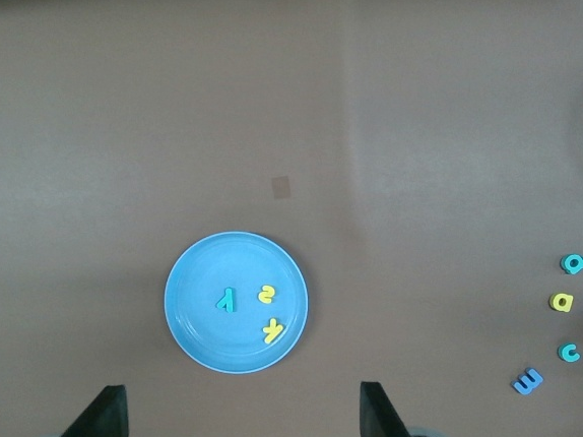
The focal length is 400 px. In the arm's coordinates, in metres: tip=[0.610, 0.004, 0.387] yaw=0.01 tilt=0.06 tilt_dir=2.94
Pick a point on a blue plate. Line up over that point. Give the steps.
Blue plate: pixel (237, 293)
Spot straight below the gripper: (278, 265)
Error right in the picture ≈ -0.060 m
Error up in the picture ≈ -0.038 m
Picture right, in the arm's axes = (cos(yaw), sin(yaw)) = (cos(0.01), sin(0.01)) = (1.000, 0.010)
Picture up, in the arm's axes = (-sin(yaw), cos(yaw)) = (-0.010, 1.000)
Move = error right · picture right + error up · picture up = -0.060 · (1.000, 0.010) + (-0.038) · (-0.010, 1.000) = (-0.060, -0.039) m
Target = tip + move = (0.610, 0.004) + (-0.060, -0.039) = (0.550, -0.035) m
Length of the move = √((-0.060)² + (-0.039)²) = 0.072 m
Lined up before moving (within 0.02 m)? 0.072 ≥ 0.02, so no
